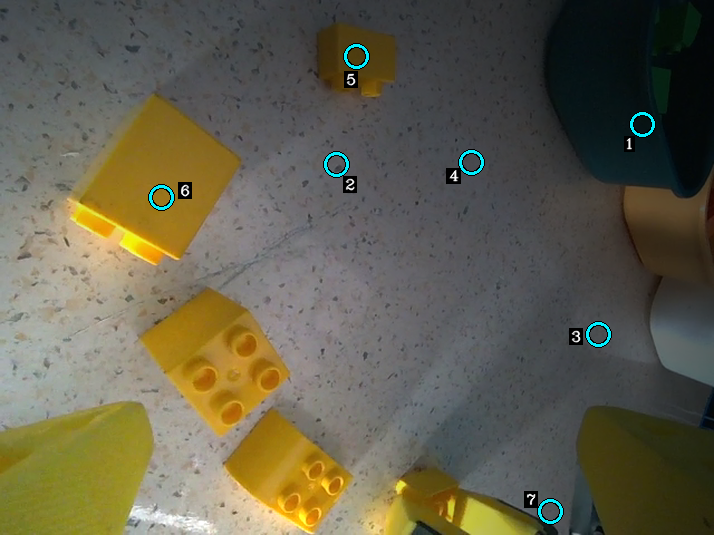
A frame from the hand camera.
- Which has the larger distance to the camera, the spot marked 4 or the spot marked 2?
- the spot marked 4
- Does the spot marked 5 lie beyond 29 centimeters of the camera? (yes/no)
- no
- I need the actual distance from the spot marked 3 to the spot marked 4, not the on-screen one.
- 25.1 centimeters
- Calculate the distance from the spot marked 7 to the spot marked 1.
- 34.4 centimeters
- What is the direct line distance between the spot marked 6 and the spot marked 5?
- 10.2 centimeters
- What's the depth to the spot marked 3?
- 40.4 centimeters
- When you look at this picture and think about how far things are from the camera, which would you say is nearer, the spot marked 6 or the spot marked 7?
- the spot marked 6
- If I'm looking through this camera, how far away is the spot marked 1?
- 25.3 centimeters
